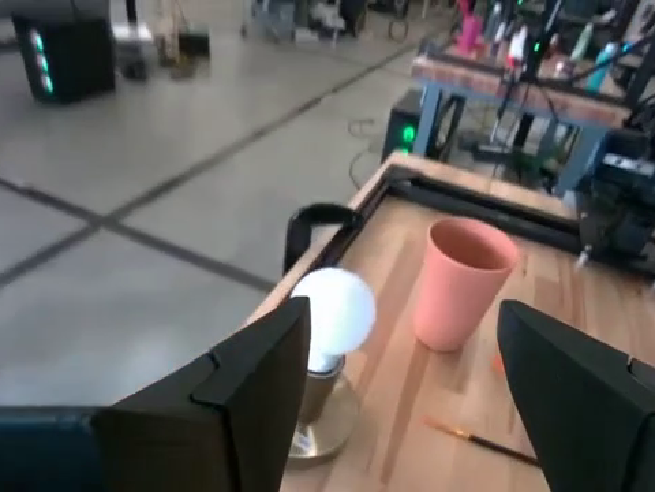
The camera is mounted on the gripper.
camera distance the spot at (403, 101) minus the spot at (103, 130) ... -0.39 m
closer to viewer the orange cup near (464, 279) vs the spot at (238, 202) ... the orange cup near (464, 279)
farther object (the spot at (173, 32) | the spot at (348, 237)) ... the spot at (173, 32)
